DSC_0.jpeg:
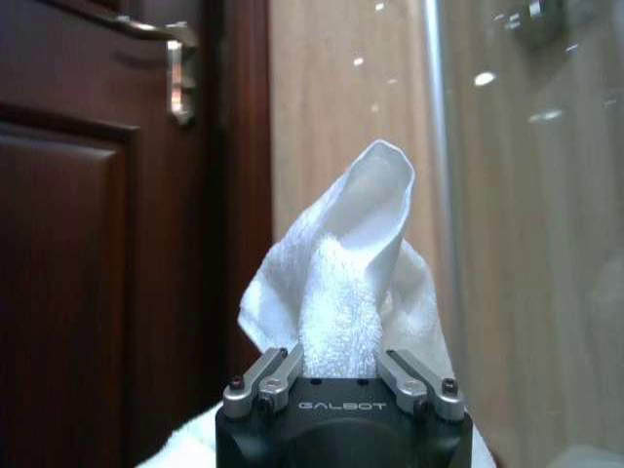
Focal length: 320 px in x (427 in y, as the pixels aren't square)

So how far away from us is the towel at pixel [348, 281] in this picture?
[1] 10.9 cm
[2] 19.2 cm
2
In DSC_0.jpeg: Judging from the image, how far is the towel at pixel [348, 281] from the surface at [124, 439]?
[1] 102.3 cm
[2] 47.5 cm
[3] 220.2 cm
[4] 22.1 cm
2
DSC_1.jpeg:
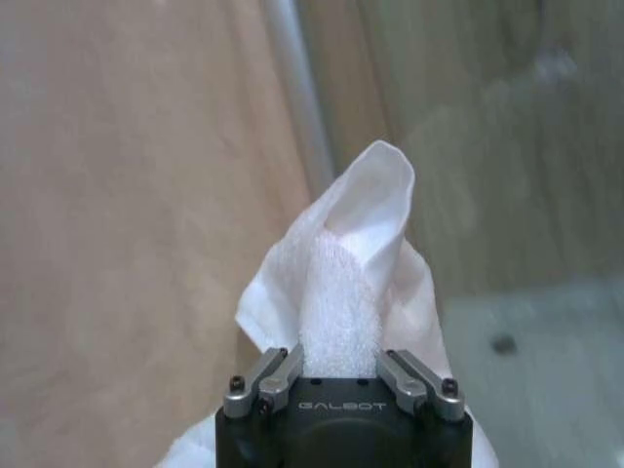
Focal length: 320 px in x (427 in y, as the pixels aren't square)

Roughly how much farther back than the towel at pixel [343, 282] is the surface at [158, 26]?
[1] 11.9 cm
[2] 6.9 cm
2
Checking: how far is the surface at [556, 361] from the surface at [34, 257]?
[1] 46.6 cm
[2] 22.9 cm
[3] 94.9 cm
3
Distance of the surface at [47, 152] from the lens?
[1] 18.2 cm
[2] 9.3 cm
1
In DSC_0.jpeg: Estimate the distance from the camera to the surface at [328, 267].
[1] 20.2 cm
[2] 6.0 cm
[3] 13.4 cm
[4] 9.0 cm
1
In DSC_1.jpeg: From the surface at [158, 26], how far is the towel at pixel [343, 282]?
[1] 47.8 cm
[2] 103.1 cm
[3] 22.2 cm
3
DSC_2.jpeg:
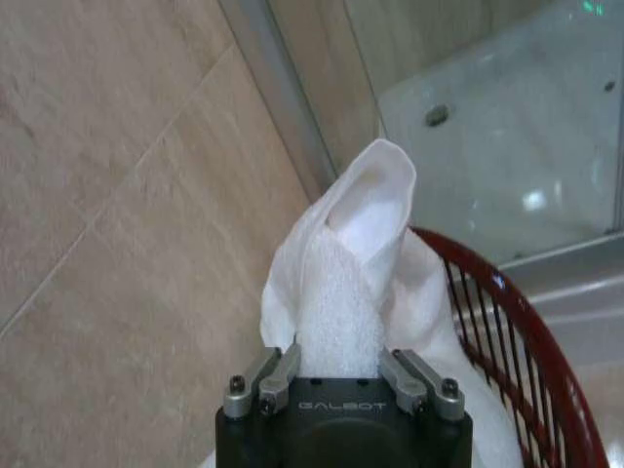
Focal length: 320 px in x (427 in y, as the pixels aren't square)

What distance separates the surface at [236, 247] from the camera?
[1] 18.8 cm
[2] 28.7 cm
2
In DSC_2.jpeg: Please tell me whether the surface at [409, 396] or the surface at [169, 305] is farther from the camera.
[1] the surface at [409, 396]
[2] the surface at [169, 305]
2
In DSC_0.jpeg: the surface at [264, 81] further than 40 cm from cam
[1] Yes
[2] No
1
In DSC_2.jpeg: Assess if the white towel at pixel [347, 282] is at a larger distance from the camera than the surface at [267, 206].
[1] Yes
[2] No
2
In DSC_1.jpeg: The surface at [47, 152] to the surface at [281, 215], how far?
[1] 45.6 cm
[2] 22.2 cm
2
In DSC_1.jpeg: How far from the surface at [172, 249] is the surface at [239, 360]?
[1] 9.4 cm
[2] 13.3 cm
1
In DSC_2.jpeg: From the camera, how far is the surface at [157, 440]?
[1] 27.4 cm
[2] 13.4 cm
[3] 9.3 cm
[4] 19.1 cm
4
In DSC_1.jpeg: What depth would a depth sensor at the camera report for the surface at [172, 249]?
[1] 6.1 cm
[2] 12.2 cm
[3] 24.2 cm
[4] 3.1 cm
3
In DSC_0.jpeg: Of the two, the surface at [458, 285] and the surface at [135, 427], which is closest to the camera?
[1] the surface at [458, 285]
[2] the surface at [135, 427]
2
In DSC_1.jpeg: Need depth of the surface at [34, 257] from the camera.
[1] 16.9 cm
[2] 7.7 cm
1
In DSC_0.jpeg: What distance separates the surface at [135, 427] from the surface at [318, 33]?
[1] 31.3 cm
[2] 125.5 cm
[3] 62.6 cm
3
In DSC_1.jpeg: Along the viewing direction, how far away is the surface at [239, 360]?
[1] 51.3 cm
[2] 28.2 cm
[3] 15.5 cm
2
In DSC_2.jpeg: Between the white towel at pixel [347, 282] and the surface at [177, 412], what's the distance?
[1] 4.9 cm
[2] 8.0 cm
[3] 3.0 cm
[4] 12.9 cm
4
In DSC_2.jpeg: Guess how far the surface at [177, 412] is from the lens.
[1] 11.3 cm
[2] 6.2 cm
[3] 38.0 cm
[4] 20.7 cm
4
